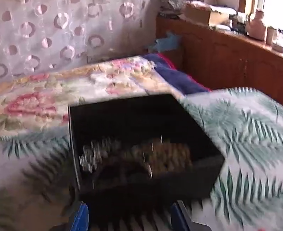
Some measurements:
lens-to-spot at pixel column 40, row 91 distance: 1.1 metres
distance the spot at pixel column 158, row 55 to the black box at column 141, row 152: 1.4 metres
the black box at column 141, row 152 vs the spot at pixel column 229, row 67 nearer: the black box at column 141, row 152
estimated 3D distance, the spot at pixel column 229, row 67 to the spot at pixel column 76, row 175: 1.6 metres
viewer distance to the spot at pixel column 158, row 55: 1.5 metres
